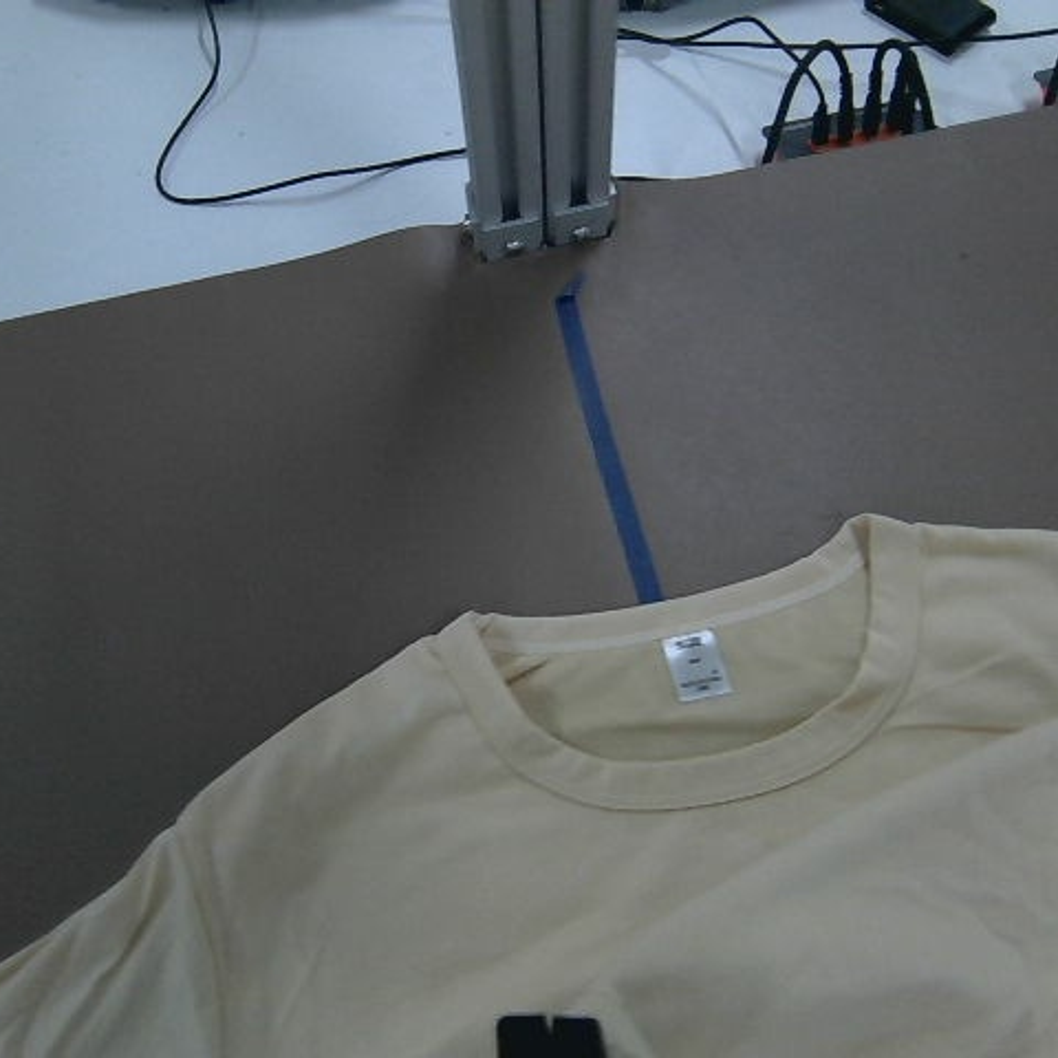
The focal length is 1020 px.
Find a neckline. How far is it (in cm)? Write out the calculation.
Pixel: (878, 545)
Endpoints: (486, 736), (918, 628)
Apparent size = √((918 - 486)² + (736 - 628)²) = 445 px
True size ≈ 17.2 cm
Depth = focal length × true size / apparent size = 1020 × 17.2 / 445 = 39.4 cm
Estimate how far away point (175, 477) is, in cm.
45.7
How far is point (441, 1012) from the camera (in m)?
0.349
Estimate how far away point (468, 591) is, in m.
0.419
